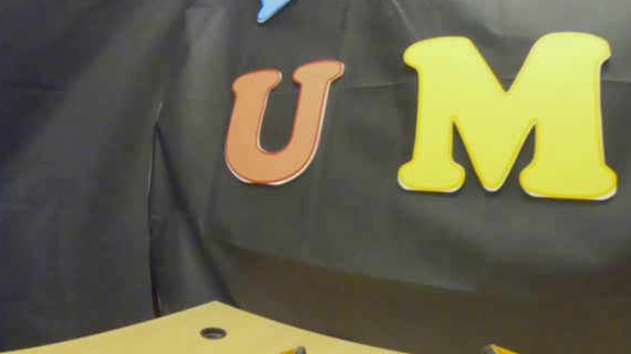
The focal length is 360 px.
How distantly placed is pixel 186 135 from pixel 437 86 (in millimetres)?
702

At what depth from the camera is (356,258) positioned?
2.018ft

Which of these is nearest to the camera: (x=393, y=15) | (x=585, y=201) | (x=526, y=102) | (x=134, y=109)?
(x=585, y=201)

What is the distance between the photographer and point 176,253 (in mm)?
944

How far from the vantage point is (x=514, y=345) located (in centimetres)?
45.5

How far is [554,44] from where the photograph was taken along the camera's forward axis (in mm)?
453

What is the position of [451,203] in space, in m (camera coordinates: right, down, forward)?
(0.218, 0.048, 0.536)

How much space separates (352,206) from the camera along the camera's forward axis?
640 millimetres

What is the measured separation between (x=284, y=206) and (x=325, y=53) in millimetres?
396

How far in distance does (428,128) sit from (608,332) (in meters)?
0.508

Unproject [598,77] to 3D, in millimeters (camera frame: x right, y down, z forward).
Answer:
(430, -193, 402)

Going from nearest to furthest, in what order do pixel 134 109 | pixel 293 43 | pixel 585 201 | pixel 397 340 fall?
pixel 585 201 → pixel 397 340 → pixel 293 43 → pixel 134 109

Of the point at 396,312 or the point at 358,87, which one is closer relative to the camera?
the point at 396,312

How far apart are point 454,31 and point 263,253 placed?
0.642 m

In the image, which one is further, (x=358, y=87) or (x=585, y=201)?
(x=358, y=87)

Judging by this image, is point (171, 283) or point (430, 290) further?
point (171, 283)

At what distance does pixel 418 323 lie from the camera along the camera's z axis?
0.543 m

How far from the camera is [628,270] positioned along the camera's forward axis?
1.143 ft

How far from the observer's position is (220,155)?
0.897 meters

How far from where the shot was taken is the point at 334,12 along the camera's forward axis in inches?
30.39

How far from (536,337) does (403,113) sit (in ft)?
1.659

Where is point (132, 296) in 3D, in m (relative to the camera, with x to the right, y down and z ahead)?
(-0.577, 0.383, 0.908)

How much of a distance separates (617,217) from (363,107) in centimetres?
50.3
